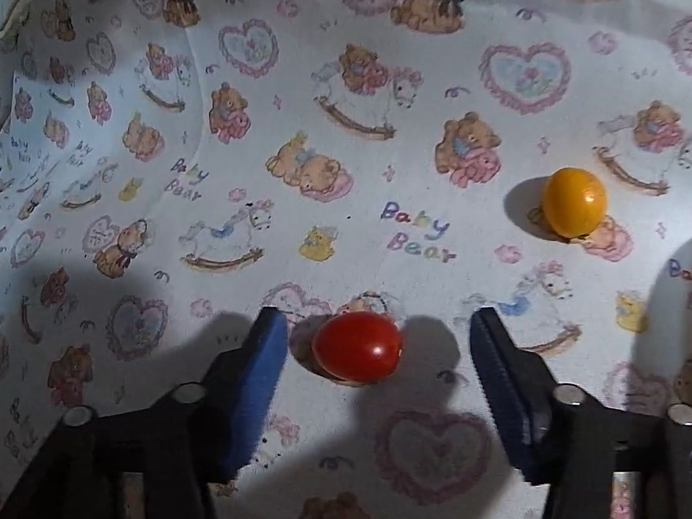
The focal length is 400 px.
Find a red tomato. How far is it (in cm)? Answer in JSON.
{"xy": [357, 347], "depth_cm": 11.9}
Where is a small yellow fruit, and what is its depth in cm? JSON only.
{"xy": [572, 199], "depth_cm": 14.5}
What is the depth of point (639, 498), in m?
0.052
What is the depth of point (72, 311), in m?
0.154
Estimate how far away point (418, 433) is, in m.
0.114
